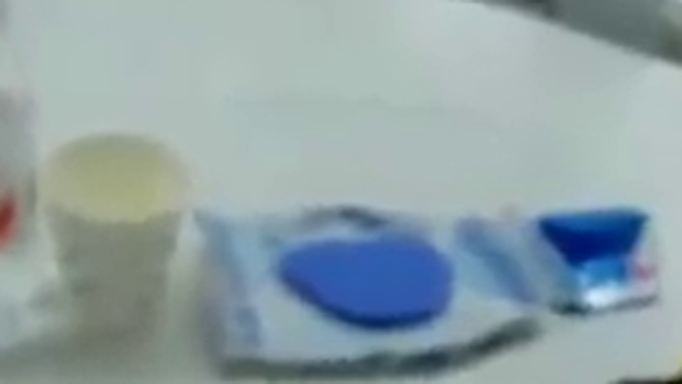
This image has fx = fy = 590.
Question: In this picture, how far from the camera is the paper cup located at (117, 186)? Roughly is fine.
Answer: 24 cm.

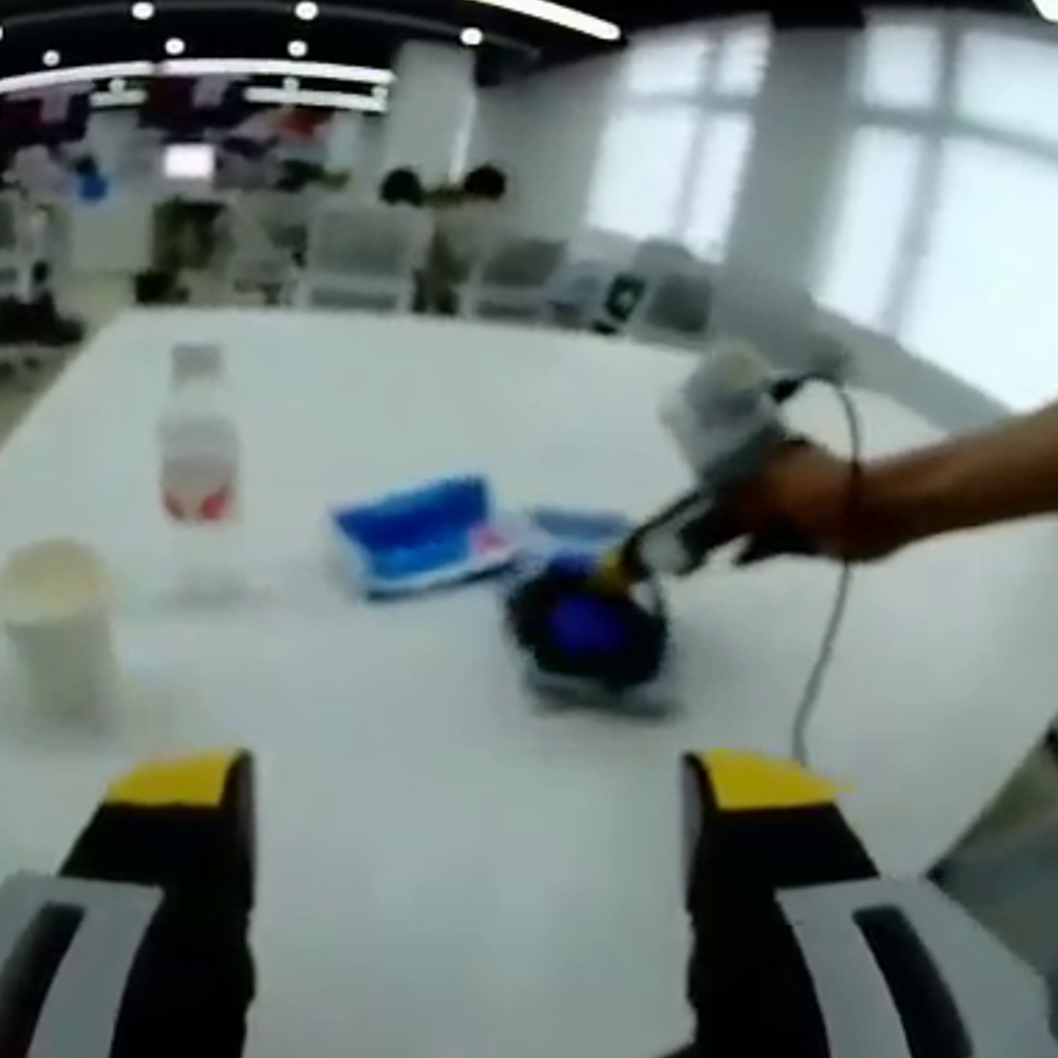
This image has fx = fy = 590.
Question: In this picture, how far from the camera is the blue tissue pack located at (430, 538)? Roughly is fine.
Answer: 46 cm.

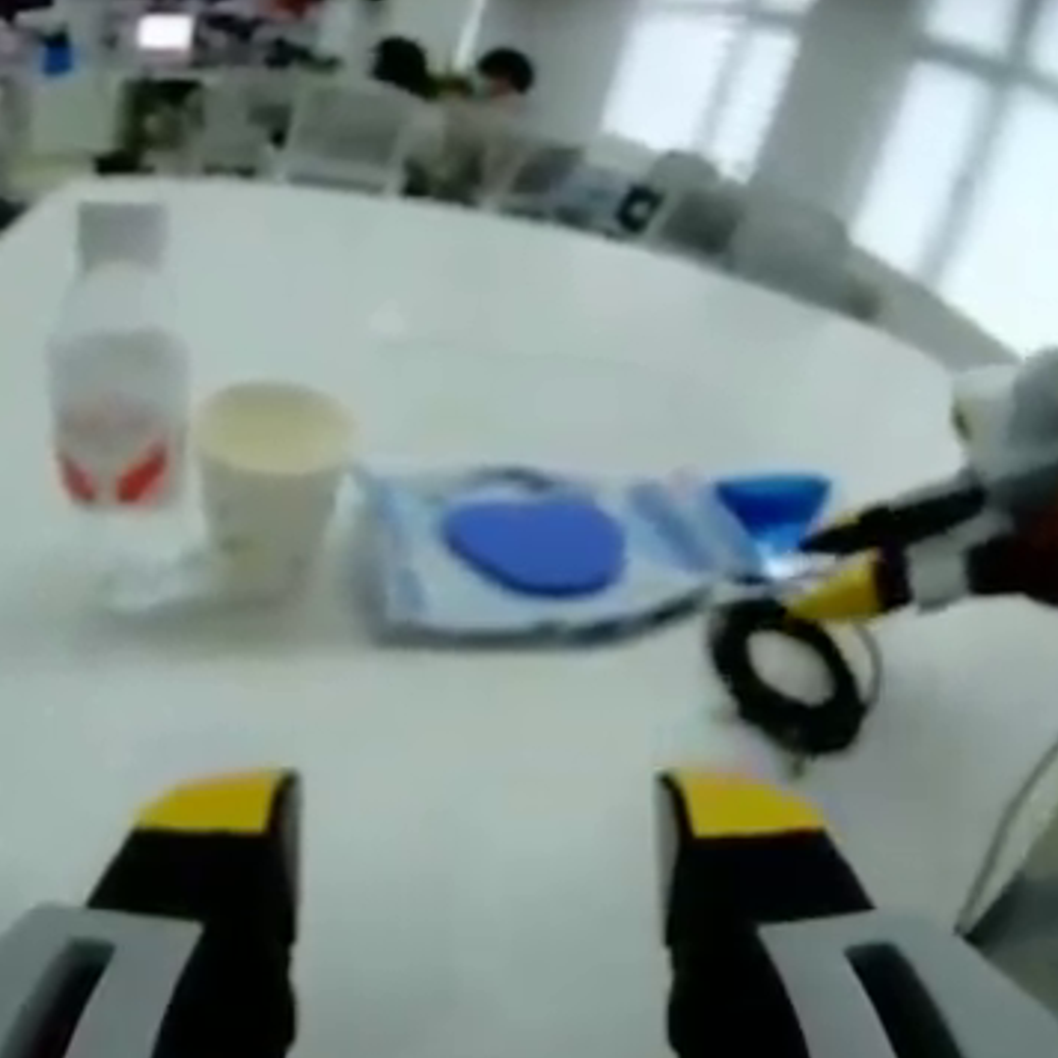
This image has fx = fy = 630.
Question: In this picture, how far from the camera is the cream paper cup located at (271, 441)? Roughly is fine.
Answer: 25 cm.

